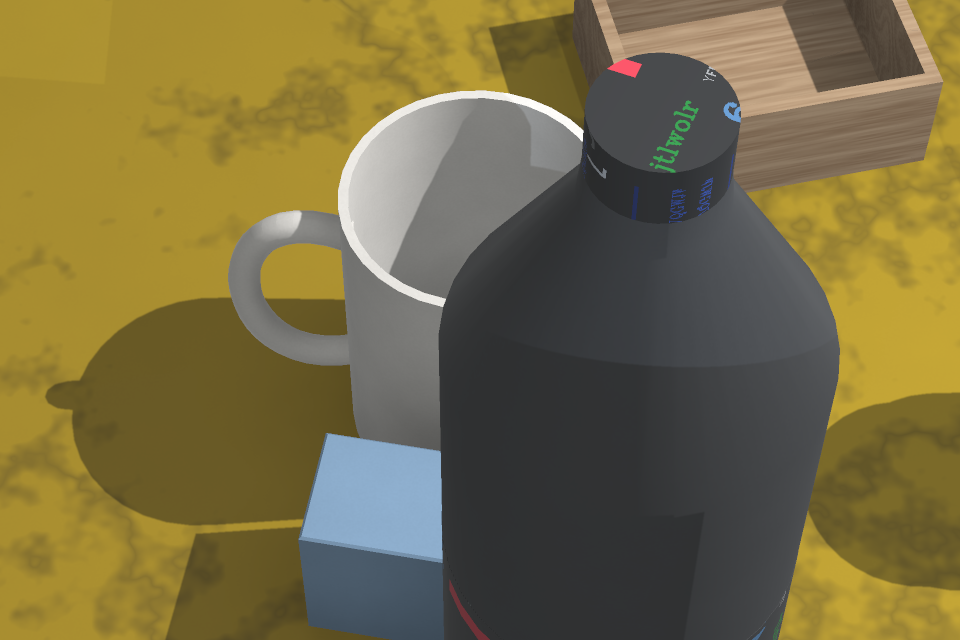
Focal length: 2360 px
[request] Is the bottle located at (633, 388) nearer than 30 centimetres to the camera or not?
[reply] No.
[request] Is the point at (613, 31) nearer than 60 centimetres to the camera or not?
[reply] No.
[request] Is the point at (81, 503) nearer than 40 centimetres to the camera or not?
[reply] No.
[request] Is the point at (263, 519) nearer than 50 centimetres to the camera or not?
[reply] No.
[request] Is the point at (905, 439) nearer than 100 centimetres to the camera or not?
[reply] Yes.
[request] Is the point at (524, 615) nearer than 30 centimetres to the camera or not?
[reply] No.
